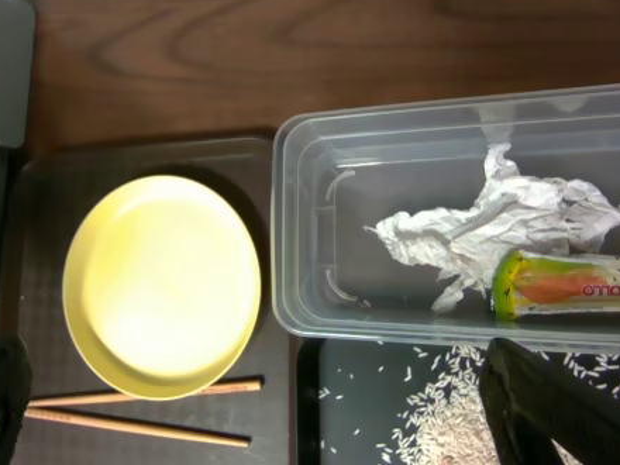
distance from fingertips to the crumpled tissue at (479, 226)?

26.3 cm

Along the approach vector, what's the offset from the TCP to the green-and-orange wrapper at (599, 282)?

16.5 cm

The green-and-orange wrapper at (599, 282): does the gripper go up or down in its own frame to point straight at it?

Down

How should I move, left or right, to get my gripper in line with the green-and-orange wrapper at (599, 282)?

Right

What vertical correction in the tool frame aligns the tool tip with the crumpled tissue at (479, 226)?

Down 6.6 cm

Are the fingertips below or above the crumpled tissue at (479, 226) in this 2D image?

Below

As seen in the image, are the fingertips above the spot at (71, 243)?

No

